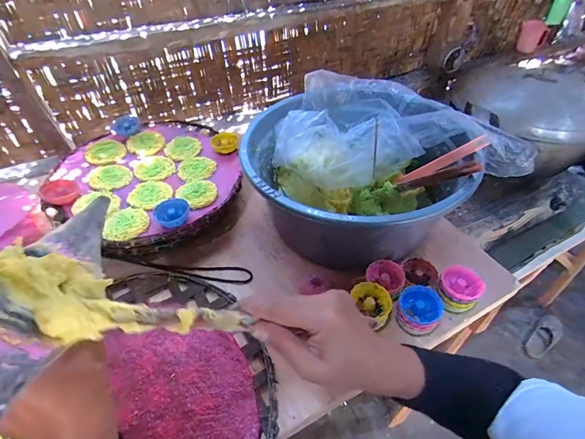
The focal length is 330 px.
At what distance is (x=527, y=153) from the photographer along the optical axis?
0.536 m

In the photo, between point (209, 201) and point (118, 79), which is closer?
point (209, 201)

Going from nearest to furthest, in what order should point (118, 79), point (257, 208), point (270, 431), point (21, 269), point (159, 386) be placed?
point (21, 269) < point (270, 431) < point (159, 386) < point (257, 208) < point (118, 79)

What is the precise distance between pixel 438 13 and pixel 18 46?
125.5cm

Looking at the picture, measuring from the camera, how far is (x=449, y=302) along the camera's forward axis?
512 mm

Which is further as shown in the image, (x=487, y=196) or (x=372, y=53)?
(x=372, y=53)

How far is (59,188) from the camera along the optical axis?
0.625 meters

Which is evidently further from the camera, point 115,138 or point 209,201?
point 115,138

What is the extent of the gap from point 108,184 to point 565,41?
198.5 centimetres

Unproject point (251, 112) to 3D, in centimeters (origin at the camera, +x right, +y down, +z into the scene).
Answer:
(-13.6, -35.6, 109.2)

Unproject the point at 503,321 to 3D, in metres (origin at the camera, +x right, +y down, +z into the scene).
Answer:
(0.941, 0.455, 1.442)

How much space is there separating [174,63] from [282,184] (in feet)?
1.697

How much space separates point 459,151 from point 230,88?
740 mm

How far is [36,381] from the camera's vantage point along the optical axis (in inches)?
7.99

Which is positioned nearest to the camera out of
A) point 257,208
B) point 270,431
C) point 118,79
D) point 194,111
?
point 270,431

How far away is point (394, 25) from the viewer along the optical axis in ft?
3.707

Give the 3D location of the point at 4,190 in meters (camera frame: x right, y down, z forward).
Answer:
(-0.617, -0.062, 0.715)

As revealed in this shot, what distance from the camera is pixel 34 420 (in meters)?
0.206

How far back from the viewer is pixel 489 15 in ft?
4.199

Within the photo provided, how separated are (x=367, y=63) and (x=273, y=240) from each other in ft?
2.939

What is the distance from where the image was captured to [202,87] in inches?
39.57

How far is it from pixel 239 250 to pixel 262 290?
0.338 feet

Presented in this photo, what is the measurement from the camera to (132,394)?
452 millimetres
